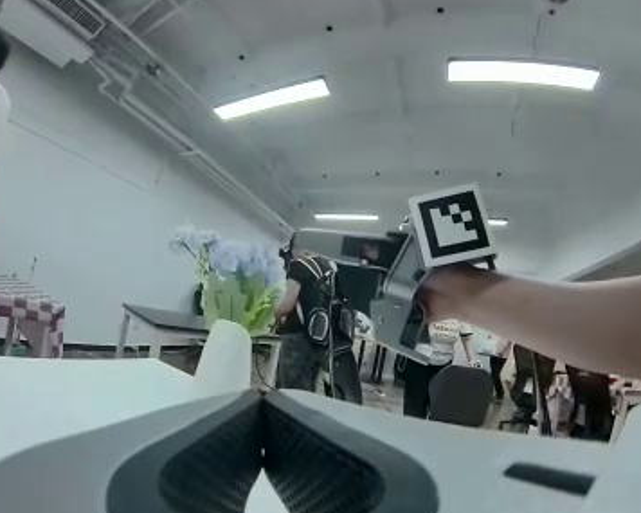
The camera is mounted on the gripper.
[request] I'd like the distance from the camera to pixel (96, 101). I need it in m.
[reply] about 2.13 m
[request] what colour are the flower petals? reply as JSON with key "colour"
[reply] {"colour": "light blue"}
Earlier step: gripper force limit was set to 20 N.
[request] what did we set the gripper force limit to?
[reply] The gripper force limit was set to 20 N.
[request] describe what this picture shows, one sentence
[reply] A gripper's-eye view over a white table shows an arm holding a device with a black and white square marker, a bunch of flowers, and people standing in a large room with ceiling lights.
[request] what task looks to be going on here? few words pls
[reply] Handling a hand-held gripper at a table
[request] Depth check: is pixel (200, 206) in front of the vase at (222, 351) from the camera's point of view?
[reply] no
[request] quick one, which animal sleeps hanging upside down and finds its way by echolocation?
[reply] A bat sleeps upside down and navigates by echolocation.
